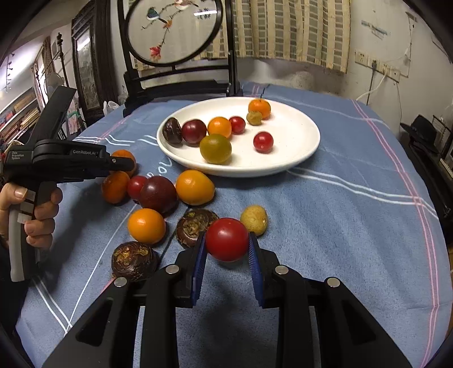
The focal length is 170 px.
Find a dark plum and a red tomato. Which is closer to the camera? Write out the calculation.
Dark plum: at (157, 194), depth ~ 16.3 cm
Red tomato: at (226, 241), depth ~ 10.7 cm
Comparison: 10.7 < 16.3
Closer to the camera: red tomato
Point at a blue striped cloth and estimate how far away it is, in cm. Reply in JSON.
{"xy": [340, 212], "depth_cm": 16.7}
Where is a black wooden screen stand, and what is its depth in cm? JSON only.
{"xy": [181, 85], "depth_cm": 41.9}
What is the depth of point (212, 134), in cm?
20.8
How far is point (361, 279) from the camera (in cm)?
11.1
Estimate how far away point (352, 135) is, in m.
0.28
